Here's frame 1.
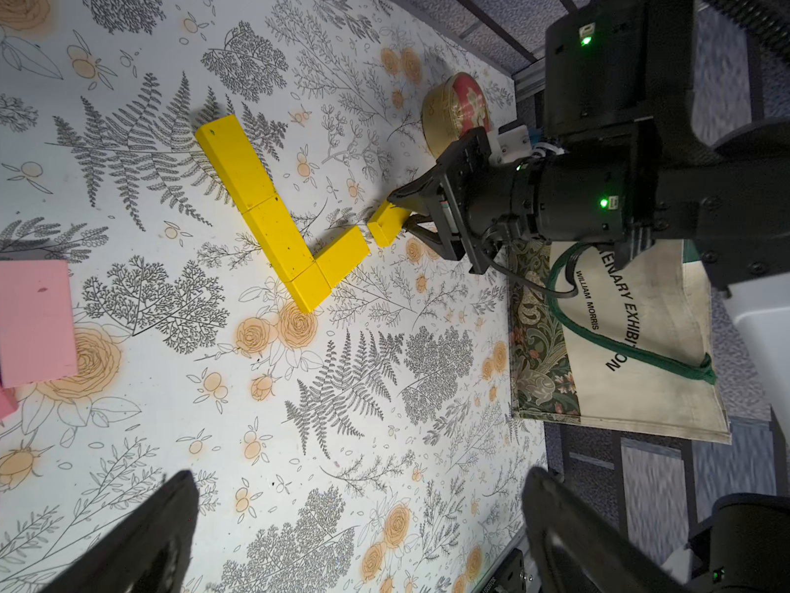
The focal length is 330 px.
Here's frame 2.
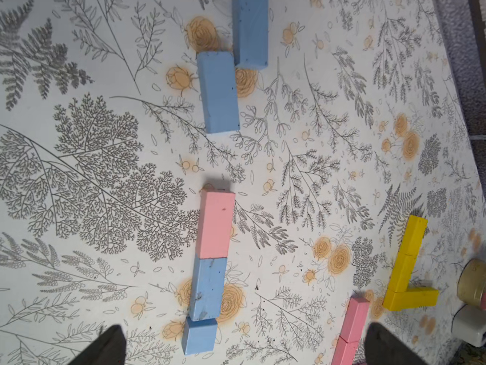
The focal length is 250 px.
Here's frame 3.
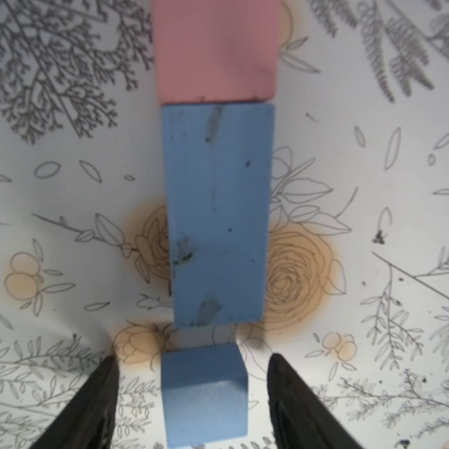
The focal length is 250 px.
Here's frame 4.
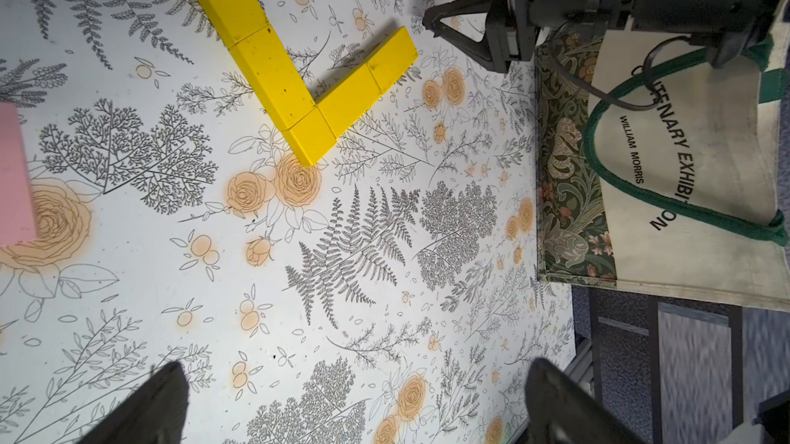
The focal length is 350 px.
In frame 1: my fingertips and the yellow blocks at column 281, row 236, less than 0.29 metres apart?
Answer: yes
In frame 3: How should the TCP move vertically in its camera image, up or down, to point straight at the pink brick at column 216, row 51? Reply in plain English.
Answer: Shift up, then it points at the pink brick at column 216, row 51.
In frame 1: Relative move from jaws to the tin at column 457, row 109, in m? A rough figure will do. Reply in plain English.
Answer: You'd move 0.12 metres to the right, 0.09 metres up and 0.38 metres forward.
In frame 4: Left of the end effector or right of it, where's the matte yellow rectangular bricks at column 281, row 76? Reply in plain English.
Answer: Left, that's it.
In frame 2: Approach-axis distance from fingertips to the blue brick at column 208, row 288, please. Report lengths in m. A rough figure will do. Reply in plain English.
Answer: Roughly 0.11 metres.
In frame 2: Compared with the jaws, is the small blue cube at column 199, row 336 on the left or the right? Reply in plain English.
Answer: The answer is left.
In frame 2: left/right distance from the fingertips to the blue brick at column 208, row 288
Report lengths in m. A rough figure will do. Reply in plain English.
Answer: Roughly 0.03 metres to the left for the blue brick at column 208, row 288.
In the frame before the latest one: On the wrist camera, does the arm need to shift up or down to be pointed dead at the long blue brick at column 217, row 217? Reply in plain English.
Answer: Needs to go up.
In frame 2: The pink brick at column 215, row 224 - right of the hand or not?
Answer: no
